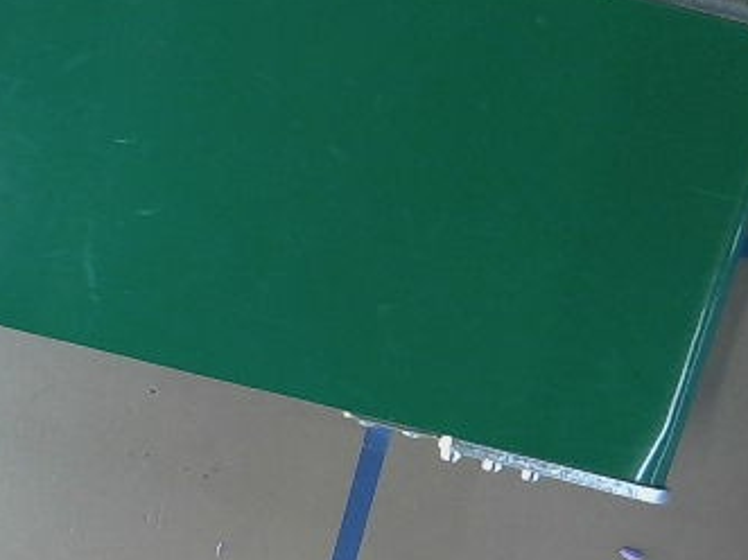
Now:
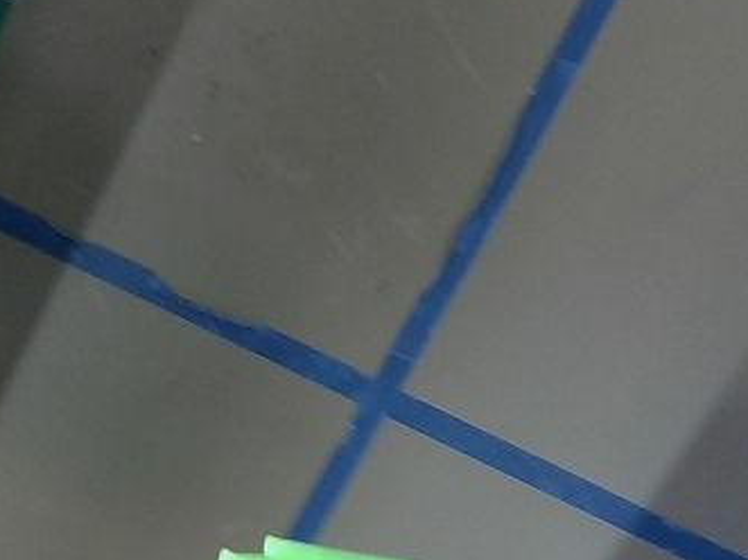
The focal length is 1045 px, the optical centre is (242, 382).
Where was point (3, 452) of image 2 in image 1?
[727, 430]
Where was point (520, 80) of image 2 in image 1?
out of view
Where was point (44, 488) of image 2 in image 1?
out of view
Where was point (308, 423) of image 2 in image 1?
out of view
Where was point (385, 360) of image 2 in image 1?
out of view
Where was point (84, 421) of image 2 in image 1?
out of view
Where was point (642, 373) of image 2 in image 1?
out of view
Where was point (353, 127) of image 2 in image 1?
out of view
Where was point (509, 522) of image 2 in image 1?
out of view
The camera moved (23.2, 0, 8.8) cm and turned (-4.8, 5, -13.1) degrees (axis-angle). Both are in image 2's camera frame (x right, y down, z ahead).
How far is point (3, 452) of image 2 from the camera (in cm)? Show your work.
Match in image 1: (727, 430)
Lens distortion: small
Without the rotation = (727, 430) rotated by (4.8, -5, 13.1) degrees = (607, 437)
Parallax in x = 607 - 3 = 604 px
Pixels from centre = 607 - 242 = 365 px
Depth = (focal length * move right - pixels from centre * move ahead) / parallax = (1045 * 23.2 - 365 * 8.8) / 604 = (24244 - 3212) / 604 = 21032 / 604 = 34.8 cm
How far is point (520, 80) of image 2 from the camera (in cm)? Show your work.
Match in image 1: out of view, so can't triangulate
Estimated depth: about 32.3 cm
